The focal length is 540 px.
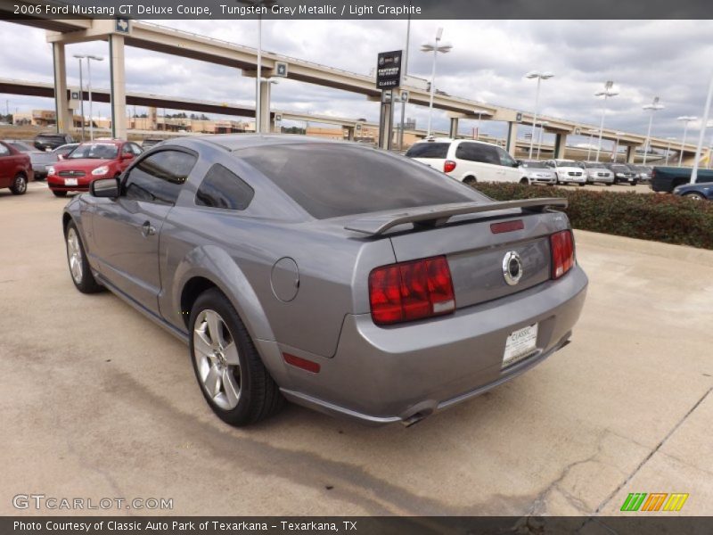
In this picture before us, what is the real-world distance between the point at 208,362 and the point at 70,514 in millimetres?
995

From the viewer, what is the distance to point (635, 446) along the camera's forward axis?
280 cm

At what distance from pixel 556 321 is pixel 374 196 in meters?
1.19

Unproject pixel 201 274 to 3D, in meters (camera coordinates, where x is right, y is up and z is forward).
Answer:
(-0.83, -0.04, 2.87)

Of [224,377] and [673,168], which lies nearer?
[224,377]

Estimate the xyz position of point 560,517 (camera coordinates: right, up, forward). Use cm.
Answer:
(86, -105, 226)

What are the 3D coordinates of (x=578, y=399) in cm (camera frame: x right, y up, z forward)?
(136, -81, 329)

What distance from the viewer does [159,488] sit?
2393 mm

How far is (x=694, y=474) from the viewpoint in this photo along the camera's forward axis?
2570 mm

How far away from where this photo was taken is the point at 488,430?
2.92 meters

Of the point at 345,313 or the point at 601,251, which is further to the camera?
the point at 601,251

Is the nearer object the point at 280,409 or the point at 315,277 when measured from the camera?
the point at 315,277

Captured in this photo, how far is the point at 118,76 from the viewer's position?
42031 millimetres

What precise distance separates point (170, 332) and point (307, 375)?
145cm

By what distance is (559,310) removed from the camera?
2795mm

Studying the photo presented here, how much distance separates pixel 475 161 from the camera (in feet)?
48.0

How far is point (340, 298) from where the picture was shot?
86.5 inches

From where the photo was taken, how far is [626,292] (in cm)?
579

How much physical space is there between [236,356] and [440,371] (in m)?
1.08

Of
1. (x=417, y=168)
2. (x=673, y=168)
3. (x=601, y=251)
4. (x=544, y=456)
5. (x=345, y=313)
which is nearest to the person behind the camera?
(x=345, y=313)

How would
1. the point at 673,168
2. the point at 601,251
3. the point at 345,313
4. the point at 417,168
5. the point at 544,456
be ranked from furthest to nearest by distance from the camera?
1. the point at 673,168
2. the point at 601,251
3. the point at 417,168
4. the point at 544,456
5. the point at 345,313

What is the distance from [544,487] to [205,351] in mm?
1873

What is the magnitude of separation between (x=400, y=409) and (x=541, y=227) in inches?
49.7
